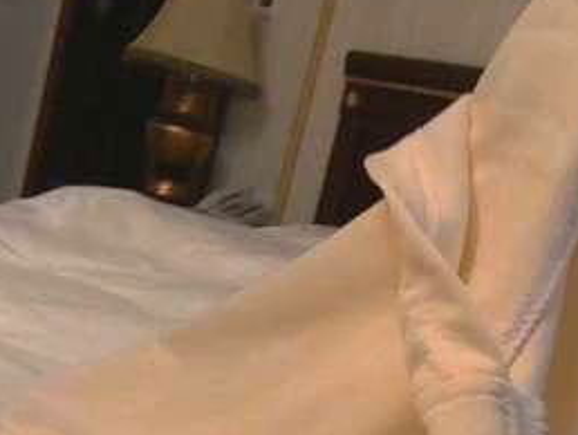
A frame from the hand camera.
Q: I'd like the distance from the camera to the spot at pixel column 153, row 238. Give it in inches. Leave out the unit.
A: 63.4
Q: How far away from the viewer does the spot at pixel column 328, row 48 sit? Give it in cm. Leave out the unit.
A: 284.2
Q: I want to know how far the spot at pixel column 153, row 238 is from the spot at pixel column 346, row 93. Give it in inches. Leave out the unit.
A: 47.8
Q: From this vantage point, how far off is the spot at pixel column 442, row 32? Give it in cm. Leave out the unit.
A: 254.2
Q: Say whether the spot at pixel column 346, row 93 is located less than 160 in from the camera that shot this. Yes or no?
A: Yes.
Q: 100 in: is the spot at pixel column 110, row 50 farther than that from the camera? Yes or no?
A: Yes.
